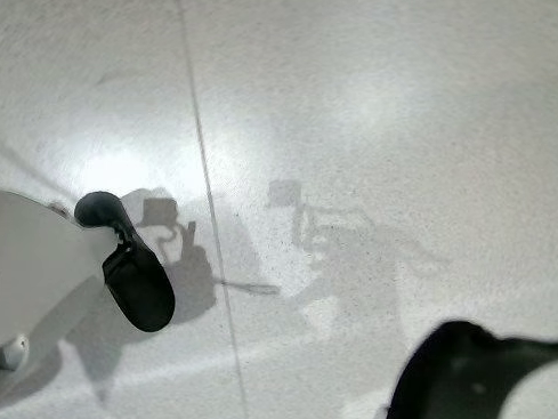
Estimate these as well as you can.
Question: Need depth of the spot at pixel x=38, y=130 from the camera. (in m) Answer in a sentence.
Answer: Relative to the camera, the spot at pixel x=38, y=130 sits at a depth of 0.207 m.

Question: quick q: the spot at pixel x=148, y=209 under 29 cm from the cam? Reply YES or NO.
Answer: YES

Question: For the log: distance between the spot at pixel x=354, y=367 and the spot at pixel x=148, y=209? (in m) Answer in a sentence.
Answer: The direct distance between the spot at pixel x=354, y=367 and the spot at pixel x=148, y=209 works out to 0.173 m.

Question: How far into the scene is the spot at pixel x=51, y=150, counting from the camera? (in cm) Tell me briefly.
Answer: The spot at pixel x=51, y=150 sits 20.8 cm from the camera.

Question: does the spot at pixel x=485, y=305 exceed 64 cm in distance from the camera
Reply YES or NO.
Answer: NO

